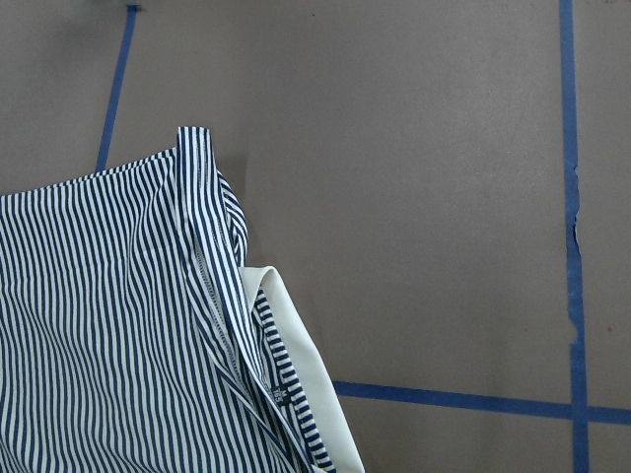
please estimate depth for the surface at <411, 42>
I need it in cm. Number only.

39.6

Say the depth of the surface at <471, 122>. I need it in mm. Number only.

370

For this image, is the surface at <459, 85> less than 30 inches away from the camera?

yep

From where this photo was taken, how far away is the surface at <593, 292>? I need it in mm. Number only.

323

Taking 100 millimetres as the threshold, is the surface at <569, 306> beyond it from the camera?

yep

